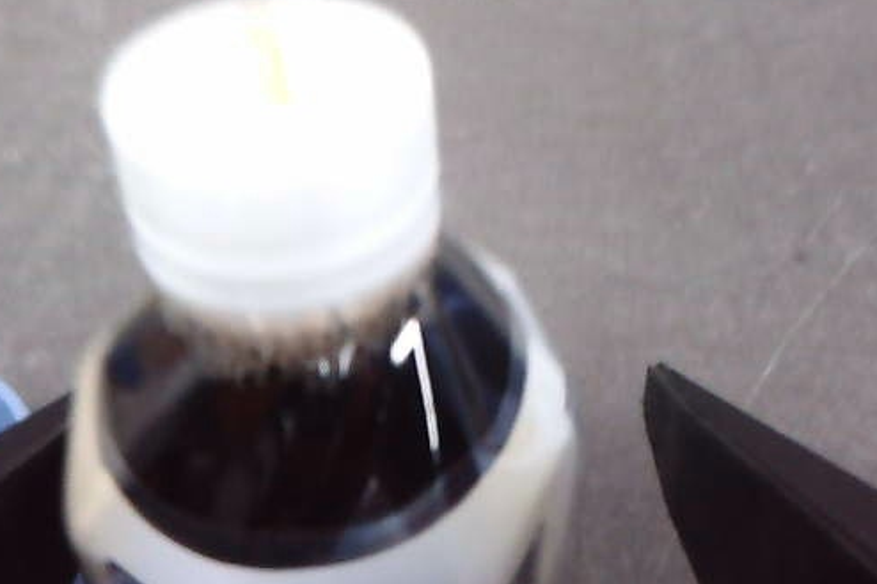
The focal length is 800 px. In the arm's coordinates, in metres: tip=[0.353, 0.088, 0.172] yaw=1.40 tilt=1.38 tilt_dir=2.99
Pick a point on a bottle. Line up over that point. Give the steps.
Bottle: pixel (323, 435)
Spot straight below the gripper: (393, 393)
Error right in the picture ≈ -0.003 m
Error up in the picture ≈ -0.036 m
Picture right, in the arm's axes = (cos(yaw), sin(yaw)) = (cos(1.40), sin(1.40)) = (0.170, 0.985)
Picture up, in the arm's axes = (-sin(yaw), cos(yaw)) = (-0.985, 0.170)
Move = error right × picture right + error up × picture up = -0.003 × (0.170, 0.985) + (-0.036) × (-0.985, 0.170) = (0.035, -0.009) m
Target = tip + move = (0.353, 0.088) + (0.035, -0.009) = (0.388, 0.079) m
Length of the move = √(0.035² + (-0.009)²) = 0.036 m
Already lined up (within 0.02 m)? 0.036 ≥ 0.02, so no
